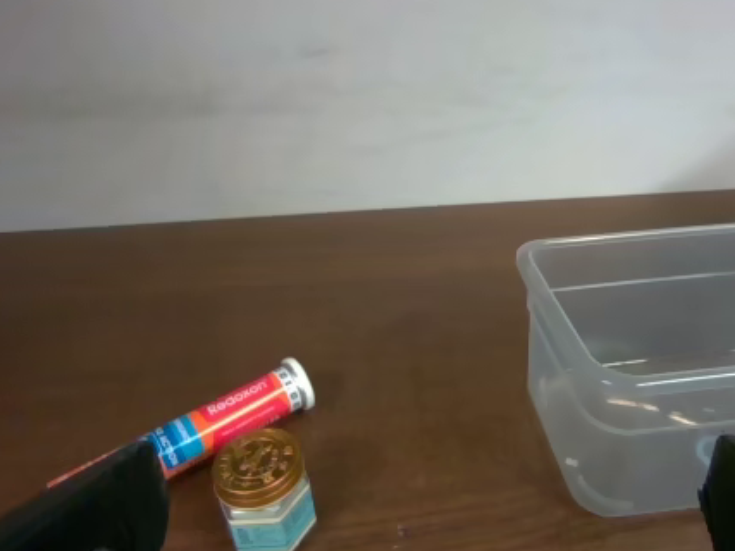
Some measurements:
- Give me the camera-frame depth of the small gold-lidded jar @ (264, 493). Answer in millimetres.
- Roughly 250 mm from the viewpoint.
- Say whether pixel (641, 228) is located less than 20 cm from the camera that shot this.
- No
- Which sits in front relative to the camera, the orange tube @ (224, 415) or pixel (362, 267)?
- The nearer one is the orange tube @ (224, 415).
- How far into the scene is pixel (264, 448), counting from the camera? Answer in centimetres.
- About 27.0 cm from the camera.
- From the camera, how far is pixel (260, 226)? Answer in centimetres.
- About 61.2 cm.
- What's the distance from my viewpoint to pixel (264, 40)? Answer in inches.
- It's 21.4 in away.
